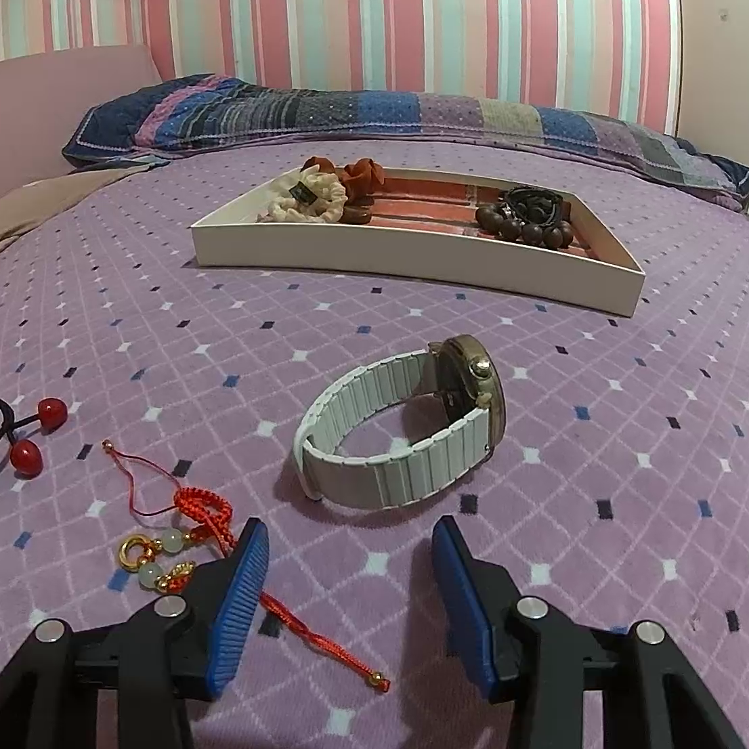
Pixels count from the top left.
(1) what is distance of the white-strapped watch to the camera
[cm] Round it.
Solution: Around 14 cm
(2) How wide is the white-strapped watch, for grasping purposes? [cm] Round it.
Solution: Around 7 cm
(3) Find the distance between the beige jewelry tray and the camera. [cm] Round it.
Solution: Around 22 cm
